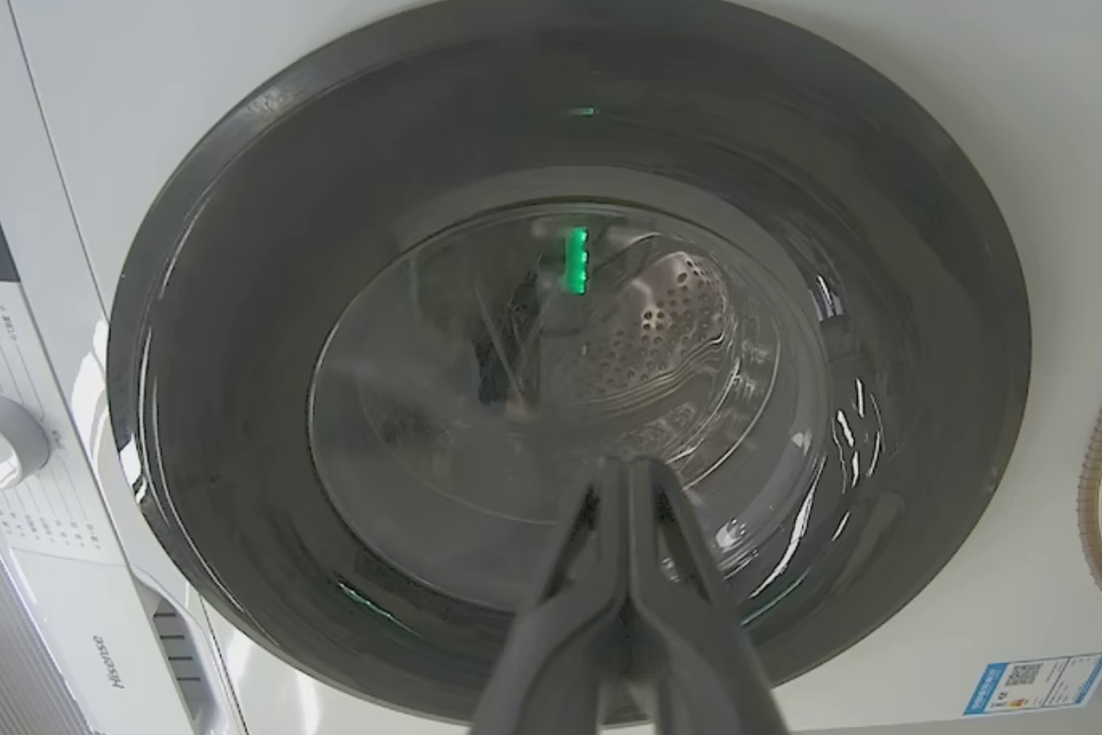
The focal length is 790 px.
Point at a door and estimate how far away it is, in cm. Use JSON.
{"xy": [223, 259], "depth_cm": 34.7}
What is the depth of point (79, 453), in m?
0.449
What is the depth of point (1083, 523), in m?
0.502
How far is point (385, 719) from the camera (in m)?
0.597
